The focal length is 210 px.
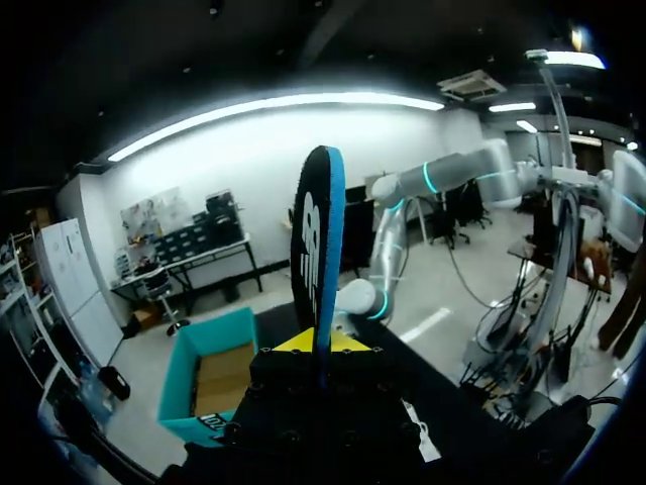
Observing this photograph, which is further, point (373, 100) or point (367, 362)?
point (373, 100)

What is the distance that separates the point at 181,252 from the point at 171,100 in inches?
84.58

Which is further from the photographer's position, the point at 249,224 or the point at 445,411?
the point at 249,224

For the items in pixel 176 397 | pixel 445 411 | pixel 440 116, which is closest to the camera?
pixel 445 411

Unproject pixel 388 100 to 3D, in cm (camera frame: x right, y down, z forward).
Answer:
(107.7, -245.7, 281.3)

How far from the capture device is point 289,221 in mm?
2905

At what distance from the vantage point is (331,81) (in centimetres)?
250.0

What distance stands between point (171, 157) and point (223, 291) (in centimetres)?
214.4

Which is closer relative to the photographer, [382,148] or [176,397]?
[176,397]

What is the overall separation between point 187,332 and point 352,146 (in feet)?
11.163

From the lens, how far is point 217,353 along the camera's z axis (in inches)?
25.87

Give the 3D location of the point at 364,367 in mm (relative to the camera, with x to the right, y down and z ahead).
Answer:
(16, 47, 74)

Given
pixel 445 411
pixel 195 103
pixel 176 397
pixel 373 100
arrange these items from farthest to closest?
pixel 373 100 > pixel 195 103 > pixel 176 397 > pixel 445 411

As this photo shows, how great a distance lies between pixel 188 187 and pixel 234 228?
39.01 inches

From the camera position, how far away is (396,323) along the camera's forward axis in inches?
65.94

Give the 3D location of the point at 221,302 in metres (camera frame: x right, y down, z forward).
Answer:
(-1.399, 0.748, 2.628)

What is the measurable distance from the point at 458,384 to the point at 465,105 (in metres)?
5.289

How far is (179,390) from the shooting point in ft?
1.282

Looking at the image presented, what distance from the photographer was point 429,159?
3.794m

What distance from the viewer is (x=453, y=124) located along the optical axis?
3636 mm

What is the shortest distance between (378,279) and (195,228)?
8.130 feet

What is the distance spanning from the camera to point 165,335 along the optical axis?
6.438 feet

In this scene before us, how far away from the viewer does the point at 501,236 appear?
2665 millimetres
